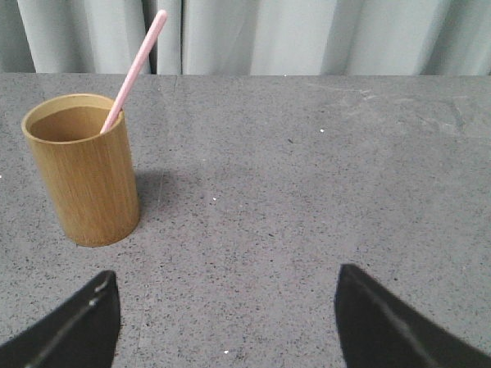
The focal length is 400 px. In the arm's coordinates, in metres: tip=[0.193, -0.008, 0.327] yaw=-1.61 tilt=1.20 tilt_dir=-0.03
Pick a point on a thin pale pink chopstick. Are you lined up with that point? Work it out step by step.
Thin pale pink chopstick: pixel (161, 16)
Where the gripper would land, going straight down: below the image
Error right in the image: about -0.052 m
Error up in the image: about 0.254 m
Image right, in the arm's axes = (cos(yaw), sin(yaw)) = (cos(-1.61), sin(-1.61)) = (-0.039, -0.999)
Image up, in the arm's axes = (-sin(yaw), cos(yaw)) = (0.999, -0.039)
Move = error right * image right + error up * image up = -0.052 * (-0.039, -0.999) + 0.254 * (0.999, -0.039) = (0.256, 0.042) m
Target = tip + move = (0.193, -0.008) + (0.256, 0.042) = (0.449, 0.034) m
Distance to move = sqrt(0.256^2 + 0.042^2) = 0.259 m
Lined up (within 0.02 m)? 0.259 >= 0.02, so no
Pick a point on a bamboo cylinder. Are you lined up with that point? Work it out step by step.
Bamboo cylinder: pixel (84, 164)
Where the gripper would land, going straight down: below the image
Error right in the image: about -0.123 m
Error up in the image: about 0.195 m
Image right, in the arm's axes = (cos(yaw), sin(yaw)) = (cos(-1.61), sin(-1.61)) = (-0.039, -0.999)
Image up, in the arm's axes = (-sin(yaw), cos(yaw)) = (0.999, -0.039)
Move = error right * image right + error up * image up = -0.123 * (-0.039, -0.999) + 0.195 * (0.999, -0.039) = (0.200, 0.115) m
Target = tip + move = (0.193, -0.008) + (0.200, 0.115) = (0.393, 0.107) m
Distance to move = sqrt(0.200^2 + 0.115^2) = 0.231 m
Lined up (within 0.02 m)? 0.231 >= 0.02, so no
